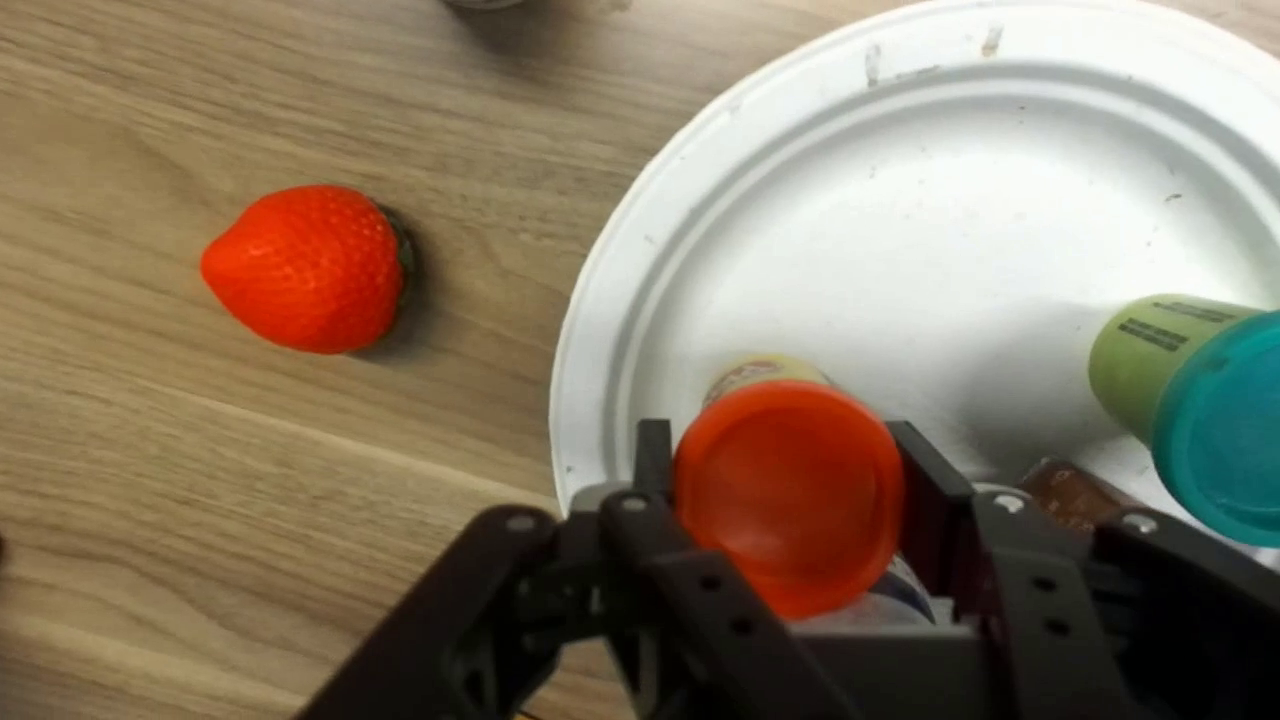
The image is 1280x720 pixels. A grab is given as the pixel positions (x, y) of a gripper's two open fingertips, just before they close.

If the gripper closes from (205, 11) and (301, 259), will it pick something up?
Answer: No

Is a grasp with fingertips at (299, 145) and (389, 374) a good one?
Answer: Yes

